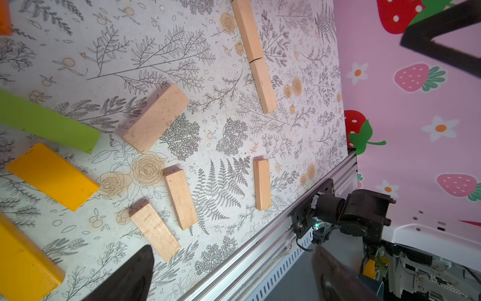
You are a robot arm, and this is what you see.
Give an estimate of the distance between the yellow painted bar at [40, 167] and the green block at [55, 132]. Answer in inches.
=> Around 1.3 inches.
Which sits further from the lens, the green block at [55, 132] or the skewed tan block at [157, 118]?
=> The skewed tan block, by depth.
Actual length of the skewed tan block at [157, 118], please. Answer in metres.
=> I'd say 0.087 metres.
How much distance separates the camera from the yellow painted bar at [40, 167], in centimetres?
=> Around 15.0 centimetres.
